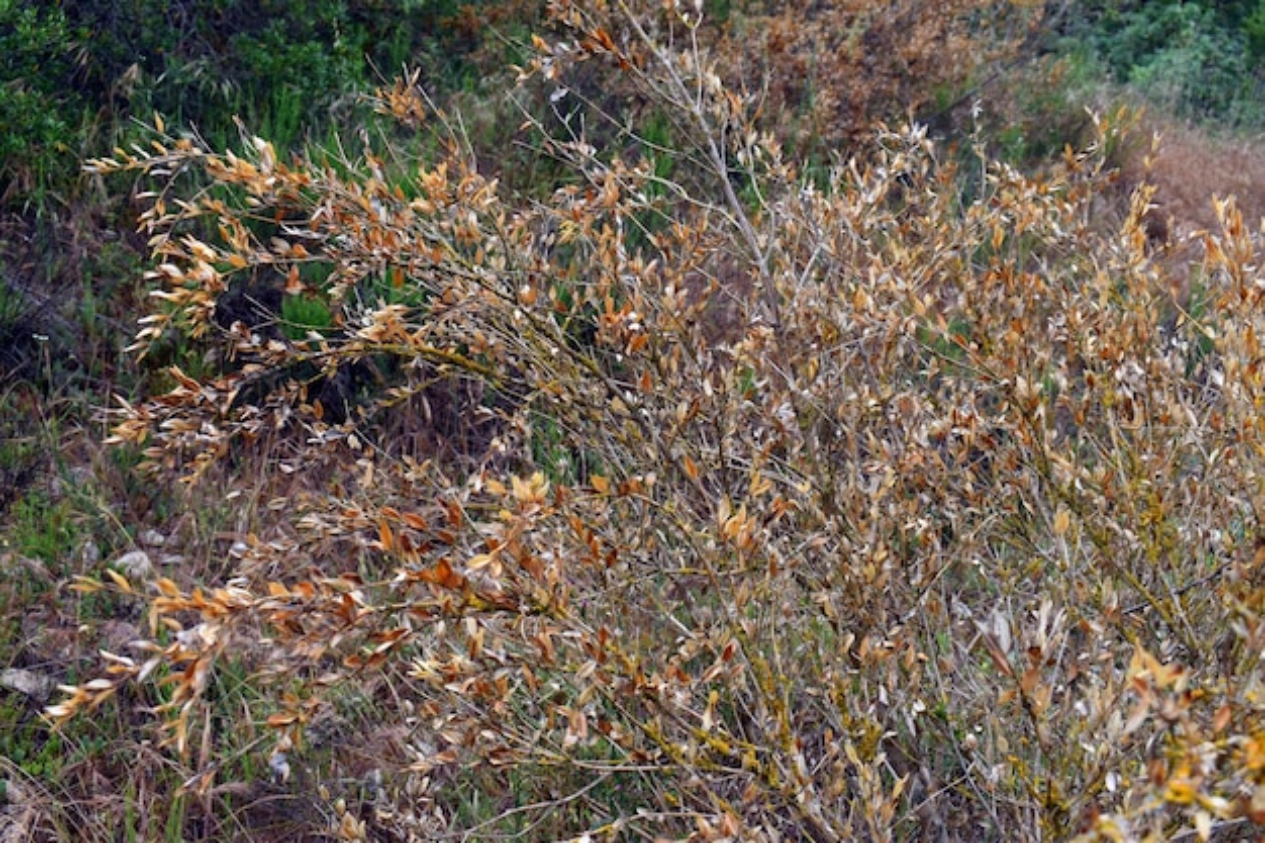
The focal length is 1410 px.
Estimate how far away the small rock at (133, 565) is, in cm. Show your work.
Edges: (112, 565), (153, 565)
Actual size ≈ 10.6 cm
Size in the image = 153 - 112 = 41 px
Distance from the camera = focal length · actual size / size in the image = 1410 · 10.6 / 41 = 364.5 cm
